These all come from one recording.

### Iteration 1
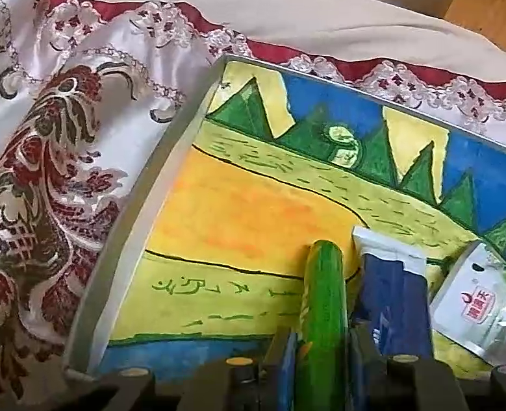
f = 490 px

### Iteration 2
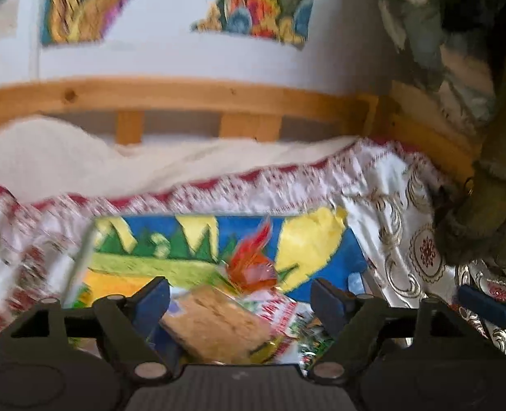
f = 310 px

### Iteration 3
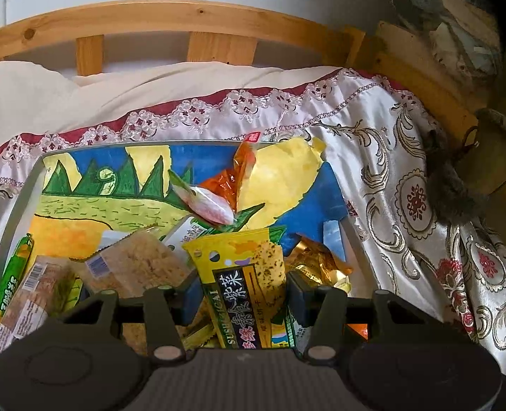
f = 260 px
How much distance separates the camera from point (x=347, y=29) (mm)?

437

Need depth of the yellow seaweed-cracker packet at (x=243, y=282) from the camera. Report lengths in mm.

133

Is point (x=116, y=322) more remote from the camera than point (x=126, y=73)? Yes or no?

No

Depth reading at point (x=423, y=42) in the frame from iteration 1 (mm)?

390

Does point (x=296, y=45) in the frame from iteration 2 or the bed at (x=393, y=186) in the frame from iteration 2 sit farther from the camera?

point (x=296, y=45) in the frame from iteration 2

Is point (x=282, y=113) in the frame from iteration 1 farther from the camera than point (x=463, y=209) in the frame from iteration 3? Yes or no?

Yes

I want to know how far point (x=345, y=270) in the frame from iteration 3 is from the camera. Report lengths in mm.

232

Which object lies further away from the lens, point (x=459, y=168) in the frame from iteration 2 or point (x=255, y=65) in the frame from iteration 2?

point (x=255, y=65) in the frame from iteration 2

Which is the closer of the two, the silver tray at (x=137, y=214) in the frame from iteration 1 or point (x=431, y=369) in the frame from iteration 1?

point (x=431, y=369) in the frame from iteration 1

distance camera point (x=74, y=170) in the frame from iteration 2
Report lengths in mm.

418

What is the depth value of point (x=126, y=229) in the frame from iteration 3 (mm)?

243

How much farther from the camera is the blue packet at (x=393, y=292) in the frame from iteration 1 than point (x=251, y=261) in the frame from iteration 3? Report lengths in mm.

85

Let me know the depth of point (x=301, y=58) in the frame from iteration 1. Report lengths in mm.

362

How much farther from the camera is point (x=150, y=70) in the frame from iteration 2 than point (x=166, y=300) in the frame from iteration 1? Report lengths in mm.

297

